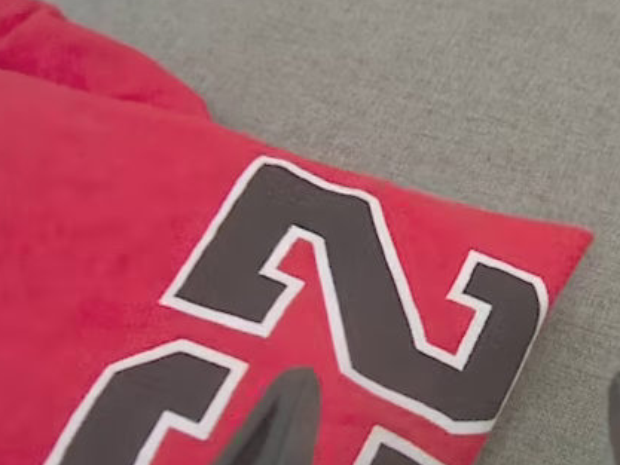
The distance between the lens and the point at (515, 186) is 20 cm.
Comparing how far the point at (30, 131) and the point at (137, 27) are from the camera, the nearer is the point at (30, 131).
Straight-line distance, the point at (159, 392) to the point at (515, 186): 11 cm.
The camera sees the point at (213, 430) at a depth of 14 cm.
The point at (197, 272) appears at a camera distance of 17 cm.
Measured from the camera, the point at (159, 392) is 15 cm away.
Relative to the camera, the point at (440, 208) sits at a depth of 17 cm.
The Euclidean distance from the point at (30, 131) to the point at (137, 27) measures 10 cm.
